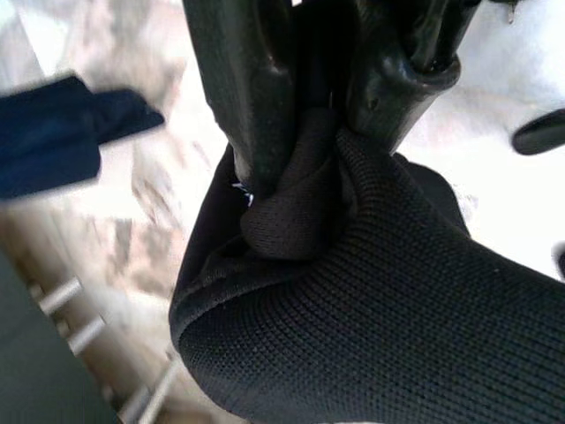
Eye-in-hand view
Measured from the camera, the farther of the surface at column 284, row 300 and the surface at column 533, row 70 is the surface at column 533, row 70.
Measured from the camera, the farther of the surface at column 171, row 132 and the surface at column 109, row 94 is the surface at column 171, row 132.
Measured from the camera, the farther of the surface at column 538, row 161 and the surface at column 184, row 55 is the surface at column 184, row 55.
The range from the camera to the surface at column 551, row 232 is 30.5 in.
